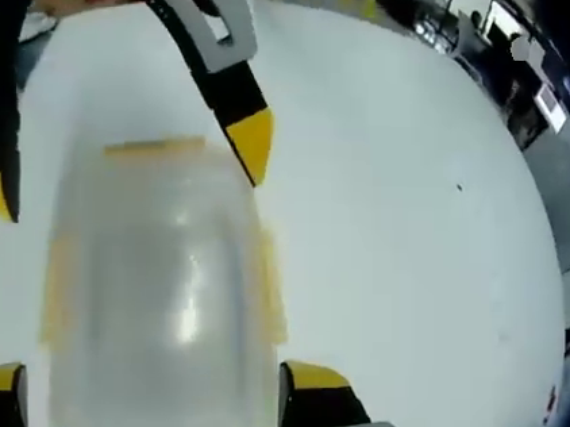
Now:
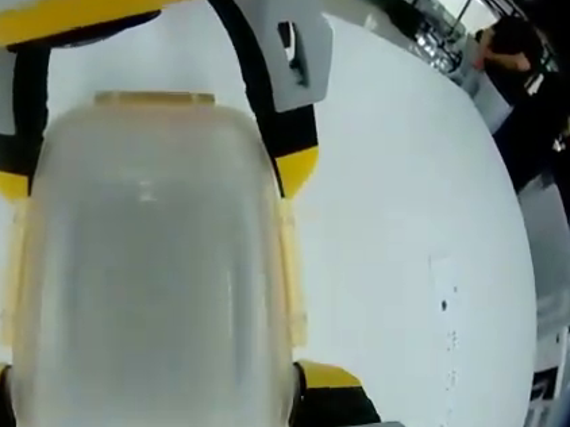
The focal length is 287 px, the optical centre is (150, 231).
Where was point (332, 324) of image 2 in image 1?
[388, 183]
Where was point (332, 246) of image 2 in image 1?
[372, 141]
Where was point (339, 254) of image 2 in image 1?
[378, 146]
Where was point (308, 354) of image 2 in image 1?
[380, 198]
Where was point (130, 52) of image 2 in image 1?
hidden
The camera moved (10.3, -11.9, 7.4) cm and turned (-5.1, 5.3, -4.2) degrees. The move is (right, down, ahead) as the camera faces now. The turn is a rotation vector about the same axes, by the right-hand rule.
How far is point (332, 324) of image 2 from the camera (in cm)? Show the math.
Same point in image 1: (388, 183)
Lens distortion: too large to triangulate
Estimated depth ~ 16.5 cm
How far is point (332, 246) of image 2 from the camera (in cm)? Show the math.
Same point in image 1: (372, 141)
Lens distortion: too large to triangulate
Estimated depth ~ 18.5 cm
